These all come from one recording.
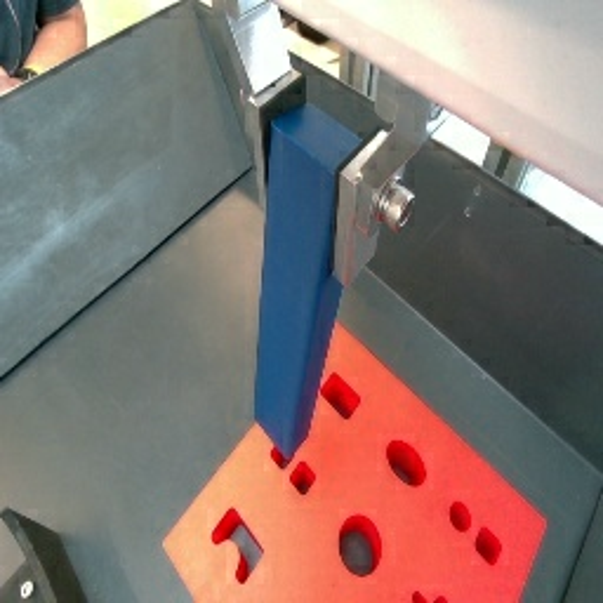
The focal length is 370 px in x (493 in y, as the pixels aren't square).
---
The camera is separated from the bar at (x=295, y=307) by 0.152 m.
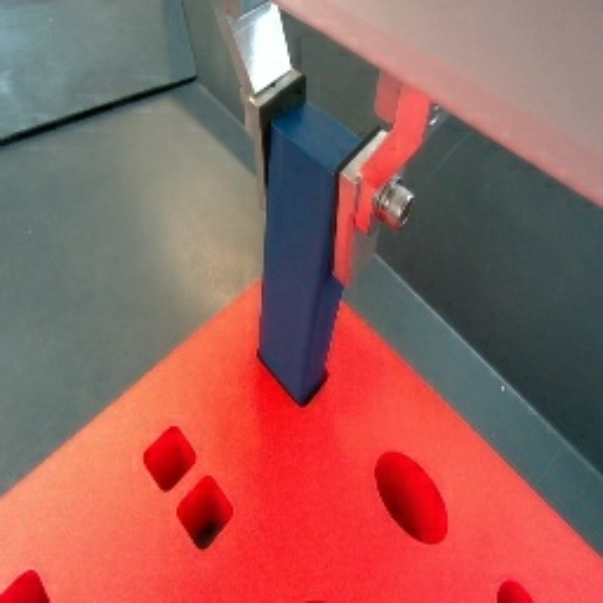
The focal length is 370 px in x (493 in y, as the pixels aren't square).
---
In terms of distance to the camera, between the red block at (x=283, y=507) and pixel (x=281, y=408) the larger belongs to pixel (x=281, y=408).
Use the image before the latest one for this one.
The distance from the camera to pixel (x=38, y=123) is 0.450 m.
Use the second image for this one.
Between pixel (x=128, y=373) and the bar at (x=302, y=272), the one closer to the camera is the bar at (x=302, y=272).
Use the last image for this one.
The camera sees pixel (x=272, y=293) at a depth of 0.165 m.
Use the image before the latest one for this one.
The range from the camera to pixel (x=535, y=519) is 0.305 m.
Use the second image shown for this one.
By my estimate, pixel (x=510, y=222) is 0.257 m from the camera.
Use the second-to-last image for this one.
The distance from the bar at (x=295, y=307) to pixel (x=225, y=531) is 0.237 m.
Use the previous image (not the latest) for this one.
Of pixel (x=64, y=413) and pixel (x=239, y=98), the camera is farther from pixel (x=239, y=98).
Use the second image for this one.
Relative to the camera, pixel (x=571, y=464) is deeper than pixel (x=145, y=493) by 0.096 m.
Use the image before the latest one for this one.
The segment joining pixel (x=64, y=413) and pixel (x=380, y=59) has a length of 0.456 m.
